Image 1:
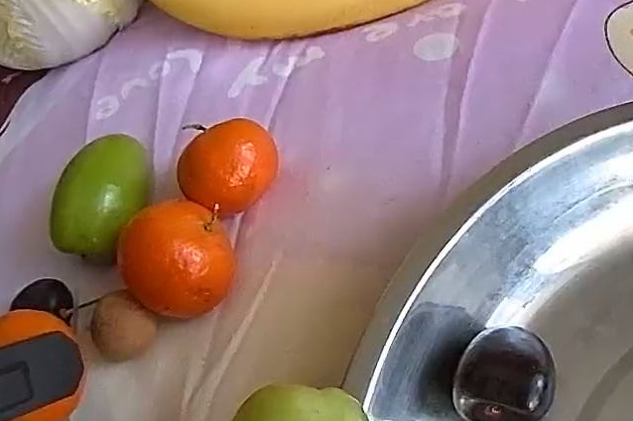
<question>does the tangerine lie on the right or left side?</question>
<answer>left</answer>
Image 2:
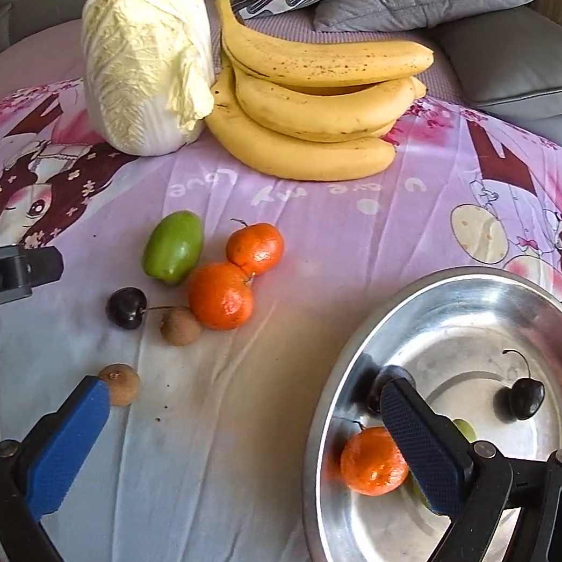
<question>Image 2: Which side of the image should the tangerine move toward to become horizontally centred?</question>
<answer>left</answer>
